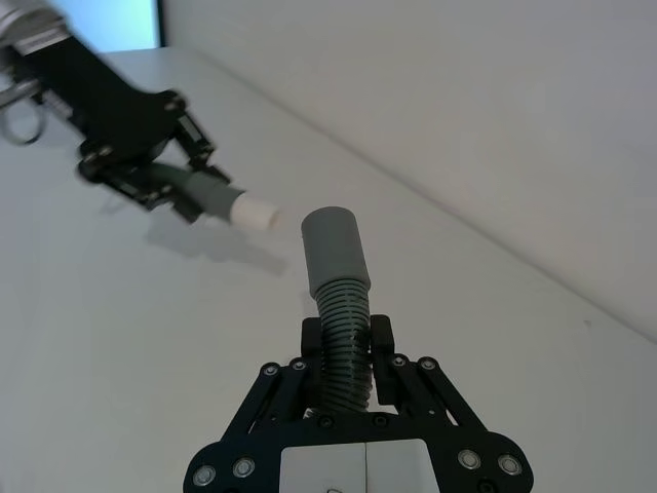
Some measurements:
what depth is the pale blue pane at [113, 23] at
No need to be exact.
29 in.
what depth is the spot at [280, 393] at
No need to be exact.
5 in.
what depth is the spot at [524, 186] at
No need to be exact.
17 in.
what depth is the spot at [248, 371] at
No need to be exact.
12 in.
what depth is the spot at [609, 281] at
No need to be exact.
17 in.
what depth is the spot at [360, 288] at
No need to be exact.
7 in.
